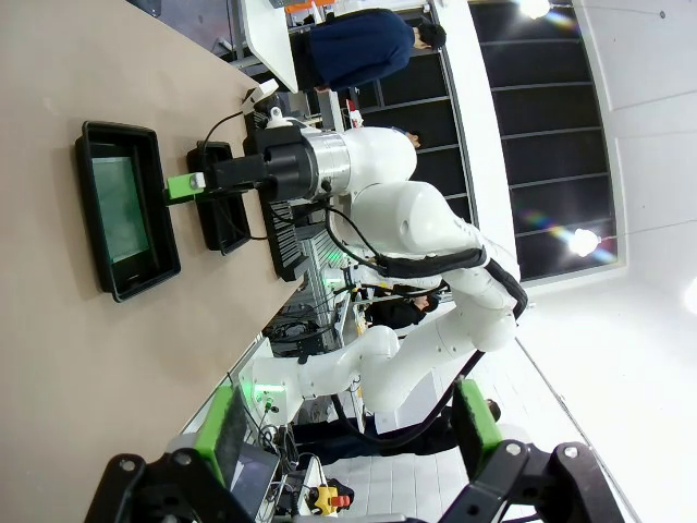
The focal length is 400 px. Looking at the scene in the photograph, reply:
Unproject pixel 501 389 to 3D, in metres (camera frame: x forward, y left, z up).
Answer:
(3.471, -1.474, -1.177)

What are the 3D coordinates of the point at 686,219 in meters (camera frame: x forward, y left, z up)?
(3.054, -3.610, 0.508)

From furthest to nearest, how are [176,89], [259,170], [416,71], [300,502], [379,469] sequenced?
[416,71]
[379,469]
[300,502]
[176,89]
[259,170]

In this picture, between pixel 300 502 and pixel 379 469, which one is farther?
pixel 379 469

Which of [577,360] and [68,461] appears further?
[577,360]

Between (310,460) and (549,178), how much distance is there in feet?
15.589

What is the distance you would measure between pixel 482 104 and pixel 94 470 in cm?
518.2

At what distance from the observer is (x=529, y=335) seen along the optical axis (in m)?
4.126

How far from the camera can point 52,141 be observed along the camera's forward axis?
0.296 m

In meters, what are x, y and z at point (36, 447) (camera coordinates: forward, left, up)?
(0.226, 0.259, -0.149)

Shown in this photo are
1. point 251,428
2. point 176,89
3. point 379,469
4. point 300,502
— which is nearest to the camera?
point 176,89

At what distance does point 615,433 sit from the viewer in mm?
2365

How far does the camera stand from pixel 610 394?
276.9cm

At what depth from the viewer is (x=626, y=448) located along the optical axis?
2.175 meters

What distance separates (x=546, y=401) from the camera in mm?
3081

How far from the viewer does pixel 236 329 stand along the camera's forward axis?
685mm

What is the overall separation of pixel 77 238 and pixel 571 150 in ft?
17.984

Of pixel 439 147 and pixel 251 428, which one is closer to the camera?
pixel 251 428

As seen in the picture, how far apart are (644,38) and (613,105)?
1137 millimetres

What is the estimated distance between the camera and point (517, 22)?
4.125 m

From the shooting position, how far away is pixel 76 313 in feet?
1.034

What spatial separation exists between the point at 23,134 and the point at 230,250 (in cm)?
42.1

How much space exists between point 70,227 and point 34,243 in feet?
0.173
